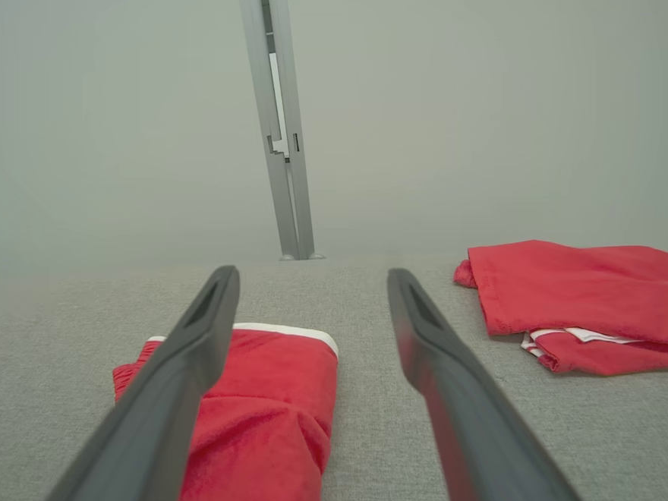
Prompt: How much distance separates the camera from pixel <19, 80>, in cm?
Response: The depth of pixel <19, 80> is 70.7 centimeters.

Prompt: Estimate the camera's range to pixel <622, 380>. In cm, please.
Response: Seen from the camera, pixel <622, 380> lies at a depth of 29.0 centimeters.

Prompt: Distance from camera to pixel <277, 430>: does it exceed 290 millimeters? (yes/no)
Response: No

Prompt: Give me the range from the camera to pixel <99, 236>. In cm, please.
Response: The range from the camera to pixel <99, 236> is 85.2 centimeters.

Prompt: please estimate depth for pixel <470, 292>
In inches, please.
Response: Pixel <470, 292> lies at roughly 16.0 inches from the camera.

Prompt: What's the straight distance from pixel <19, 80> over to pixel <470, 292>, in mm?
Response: A straight line from pixel <19, 80> to pixel <470, 292> would be 943 millimeters long.

